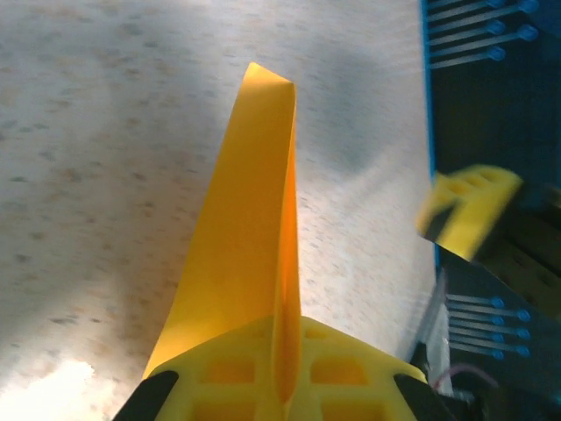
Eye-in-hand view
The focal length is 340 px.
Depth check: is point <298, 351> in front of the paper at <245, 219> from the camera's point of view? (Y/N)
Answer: Y
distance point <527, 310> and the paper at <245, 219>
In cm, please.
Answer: 66.8 cm
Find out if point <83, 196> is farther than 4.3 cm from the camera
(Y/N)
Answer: Y
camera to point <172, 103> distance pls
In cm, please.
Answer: Roughly 13.4 cm.
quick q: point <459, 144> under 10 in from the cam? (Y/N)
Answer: N
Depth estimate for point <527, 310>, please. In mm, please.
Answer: The camera is 598 mm from point <527, 310>.
